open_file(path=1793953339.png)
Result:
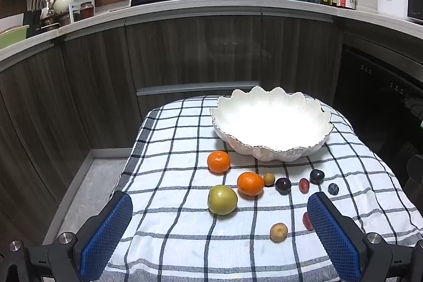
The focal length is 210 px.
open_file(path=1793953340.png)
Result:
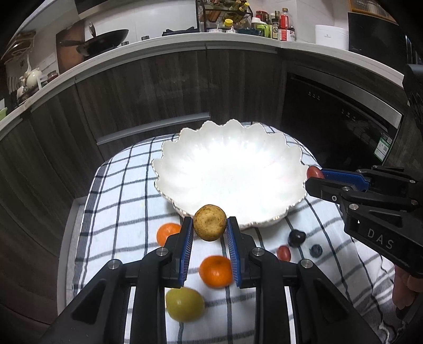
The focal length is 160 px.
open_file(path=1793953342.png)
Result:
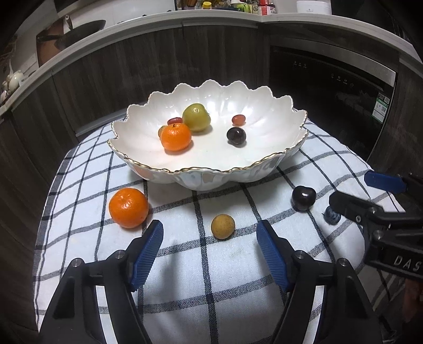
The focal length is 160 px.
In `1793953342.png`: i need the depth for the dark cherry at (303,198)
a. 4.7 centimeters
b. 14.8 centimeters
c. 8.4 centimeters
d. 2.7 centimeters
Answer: b
